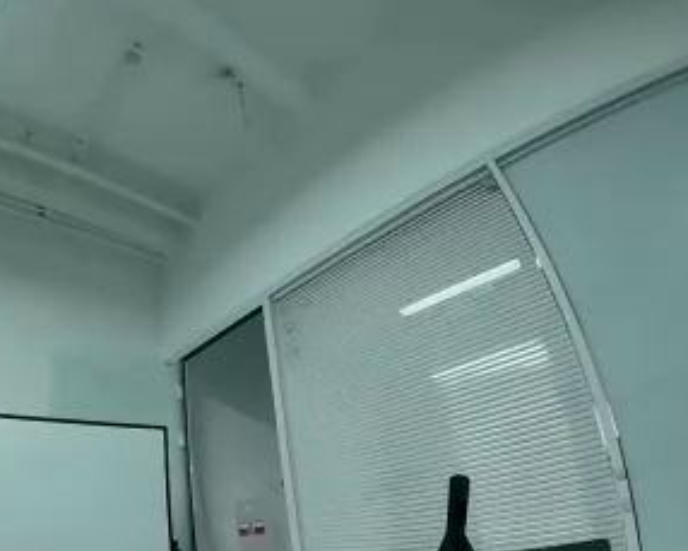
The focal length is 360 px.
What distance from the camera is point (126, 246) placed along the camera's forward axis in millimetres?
2623

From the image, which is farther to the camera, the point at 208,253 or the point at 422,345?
the point at 208,253

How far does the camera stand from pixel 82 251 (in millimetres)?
2372

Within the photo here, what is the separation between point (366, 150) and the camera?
193.6 cm

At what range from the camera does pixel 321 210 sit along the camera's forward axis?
1955 mm

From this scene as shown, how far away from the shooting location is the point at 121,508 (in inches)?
30.77

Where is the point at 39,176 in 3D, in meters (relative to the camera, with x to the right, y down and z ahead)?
(-2.074, -0.857, 2.145)

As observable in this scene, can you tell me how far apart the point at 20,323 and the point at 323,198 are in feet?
6.444

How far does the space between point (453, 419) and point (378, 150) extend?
4.342ft

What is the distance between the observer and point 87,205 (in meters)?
2.410

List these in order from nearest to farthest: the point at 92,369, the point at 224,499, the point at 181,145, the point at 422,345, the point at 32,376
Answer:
the point at 422,345, the point at 32,376, the point at 92,369, the point at 224,499, the point at 181,145

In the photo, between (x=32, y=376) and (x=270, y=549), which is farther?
(x=270, y=549)

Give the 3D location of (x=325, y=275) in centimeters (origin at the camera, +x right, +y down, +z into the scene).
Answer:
(-8.6, -0.2, 181.0)

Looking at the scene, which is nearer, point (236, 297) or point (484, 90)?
point (484, 90)

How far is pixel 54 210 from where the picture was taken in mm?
2283

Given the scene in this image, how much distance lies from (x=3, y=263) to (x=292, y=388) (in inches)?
83.17

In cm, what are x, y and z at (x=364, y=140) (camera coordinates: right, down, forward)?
(11.3, -70.2, 197.3)

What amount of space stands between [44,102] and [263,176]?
1.510 meters

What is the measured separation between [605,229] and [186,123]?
7.866 ft

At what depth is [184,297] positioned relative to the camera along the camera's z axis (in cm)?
246.7

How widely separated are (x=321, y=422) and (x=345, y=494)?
336mm

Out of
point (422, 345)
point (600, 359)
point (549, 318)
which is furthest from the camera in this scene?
point (422, 345)

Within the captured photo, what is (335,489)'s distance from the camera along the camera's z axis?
4.303 ft
